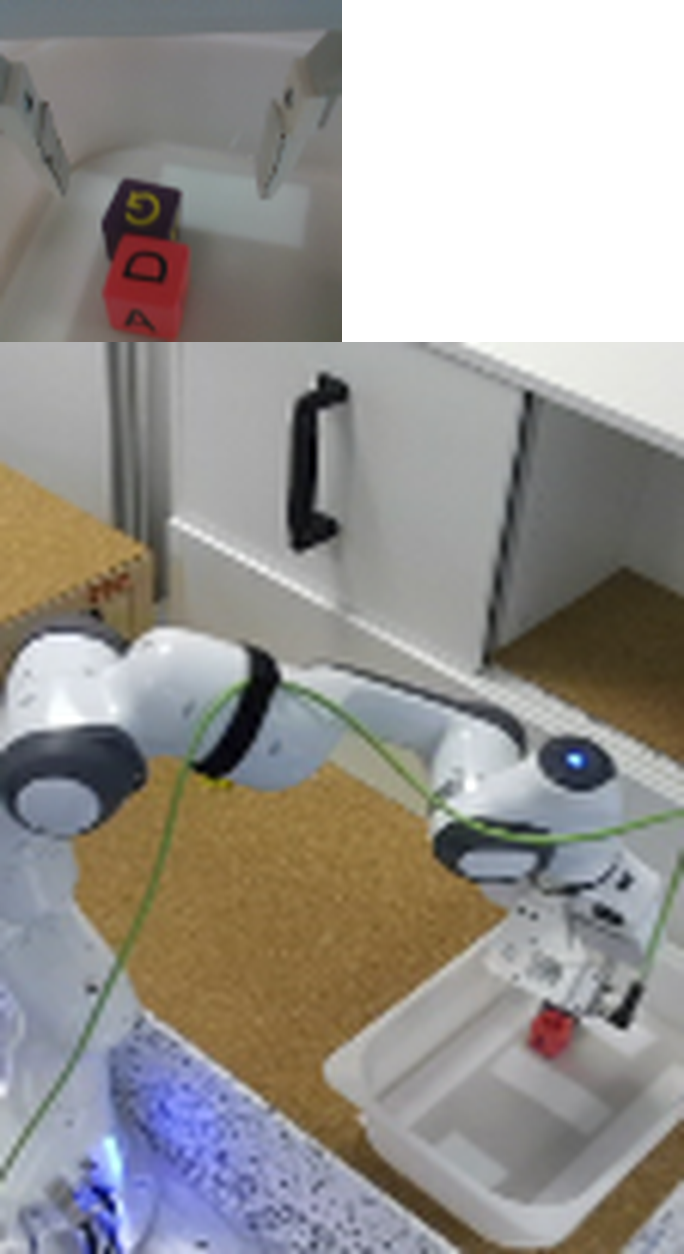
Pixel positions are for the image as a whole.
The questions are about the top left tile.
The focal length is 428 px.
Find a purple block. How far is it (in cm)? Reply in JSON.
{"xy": [140, 209], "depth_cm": 22.3}
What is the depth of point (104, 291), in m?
0.19
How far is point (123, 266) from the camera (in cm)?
20.1
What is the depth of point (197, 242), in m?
0.25
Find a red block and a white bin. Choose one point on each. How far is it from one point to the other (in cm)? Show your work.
Red block: pixel (148, 286), depth ≈ 19.4 cm
White bin: pixel (63, 266), depth ≈ 24.2 cm
Difference across the image ≈ 5.1 cm
Depth difference = 24.2 − 19.4 = 4.8 cm
Straight-line distance = √(difference across the image² + depth difference²) = √(5.1² + 4.8²) = 7.0 cm
